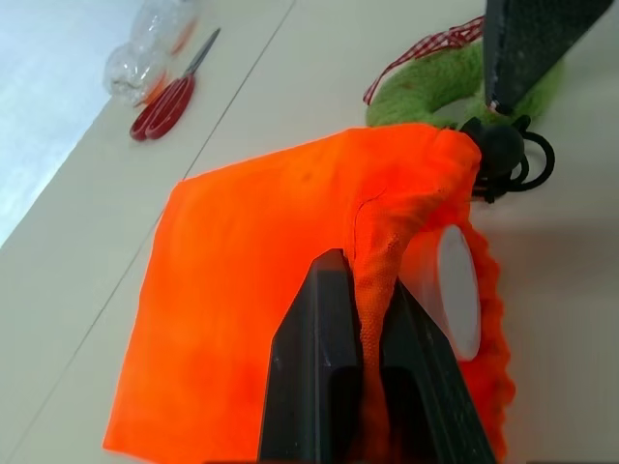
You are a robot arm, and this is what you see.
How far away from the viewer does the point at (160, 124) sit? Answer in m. 0.402 m
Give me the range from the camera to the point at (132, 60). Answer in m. 0.441 m
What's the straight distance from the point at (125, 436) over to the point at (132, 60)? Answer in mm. 416 mm
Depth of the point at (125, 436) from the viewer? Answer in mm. 176 mm
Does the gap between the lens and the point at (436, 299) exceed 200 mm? no
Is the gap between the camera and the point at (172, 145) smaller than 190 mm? no
